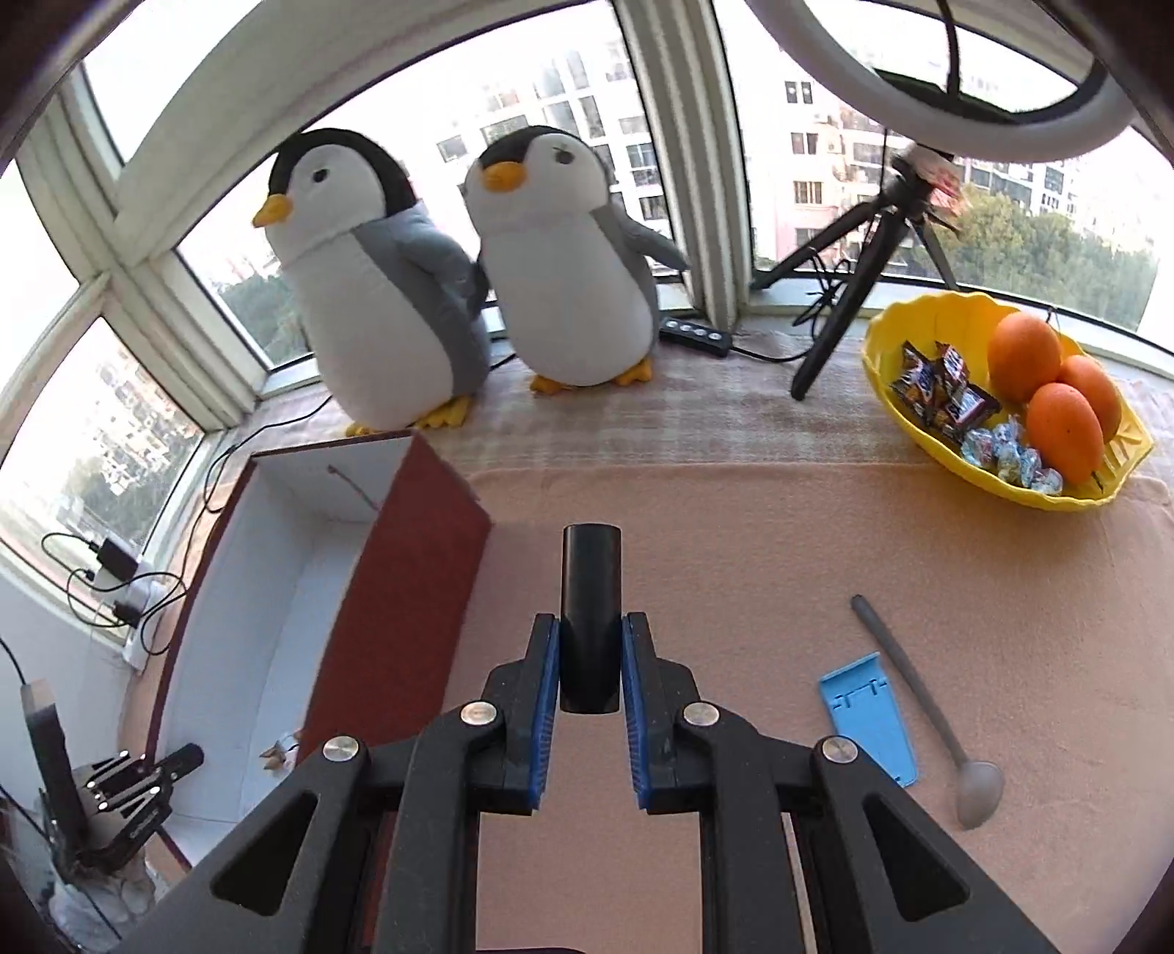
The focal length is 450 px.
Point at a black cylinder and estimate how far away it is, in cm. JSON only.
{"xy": [593, 601], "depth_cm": 11.6}
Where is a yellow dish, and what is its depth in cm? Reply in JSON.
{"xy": [902, 323], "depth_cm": 26.9}
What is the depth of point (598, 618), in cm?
11.5
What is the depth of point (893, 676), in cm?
19.2
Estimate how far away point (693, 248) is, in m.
0.319
